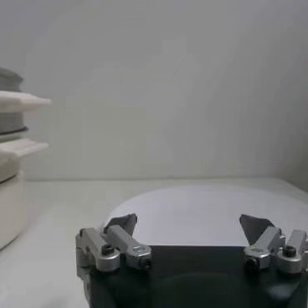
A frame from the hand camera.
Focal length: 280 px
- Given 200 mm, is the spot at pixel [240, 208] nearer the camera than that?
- No
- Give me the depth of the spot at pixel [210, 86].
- 692 mm
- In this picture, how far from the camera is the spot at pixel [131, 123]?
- 705 mm
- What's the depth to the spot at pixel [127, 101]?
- 692 mm
